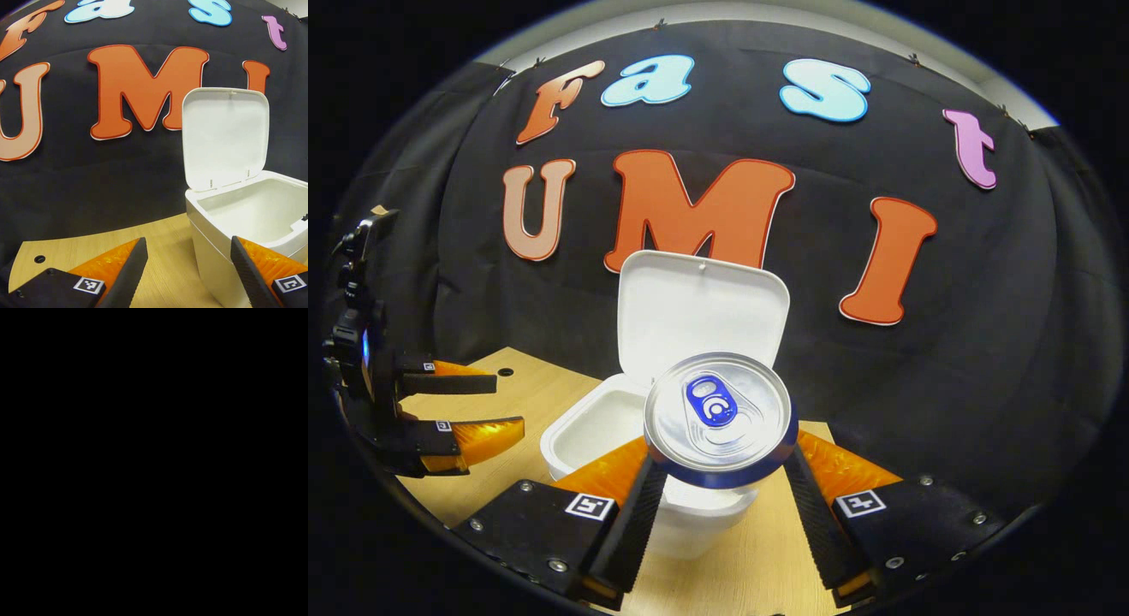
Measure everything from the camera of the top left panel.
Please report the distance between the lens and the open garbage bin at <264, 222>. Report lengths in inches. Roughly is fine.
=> about 12 in
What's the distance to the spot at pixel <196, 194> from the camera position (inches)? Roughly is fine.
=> about 11 in
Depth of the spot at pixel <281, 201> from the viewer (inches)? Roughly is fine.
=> about 10 in
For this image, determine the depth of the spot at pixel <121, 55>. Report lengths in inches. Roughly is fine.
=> about 16 in
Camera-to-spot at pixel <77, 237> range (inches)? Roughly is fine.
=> about 22 in
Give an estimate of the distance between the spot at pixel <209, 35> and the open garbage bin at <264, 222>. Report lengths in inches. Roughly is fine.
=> about 27 in
